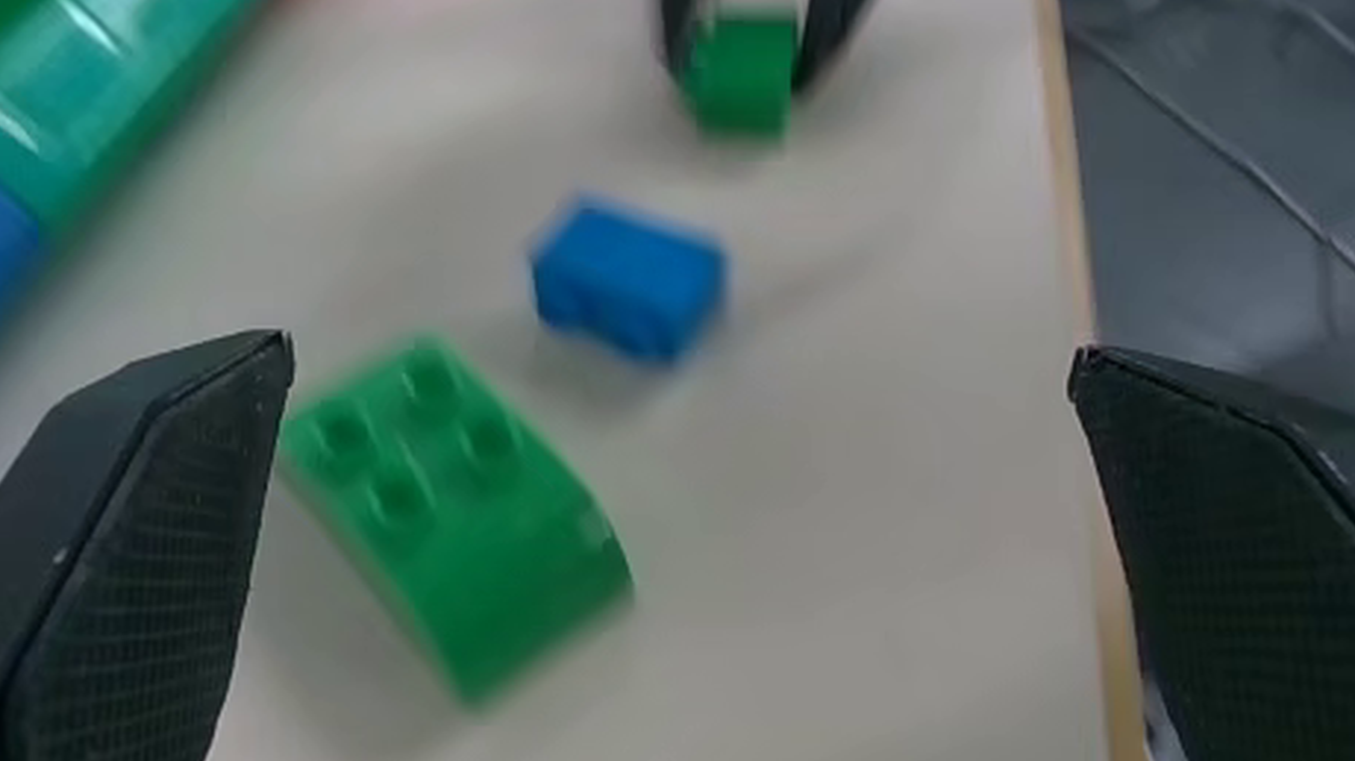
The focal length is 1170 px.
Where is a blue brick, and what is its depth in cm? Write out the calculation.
Position in the image: (624, 280)
Endpoints: (533, 252), (717, 313)
Apparent size = √((717 - 533)² + (313 - 252)²) = 194 px
Physical size ≈ 3.6 cm
Distance from the camera = focal length × physical size / apparent size = 1170 × 3.6 / 194 = 21.7 cm
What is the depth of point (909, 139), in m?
0.251
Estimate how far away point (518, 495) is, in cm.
17.1
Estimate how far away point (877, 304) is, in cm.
21.7
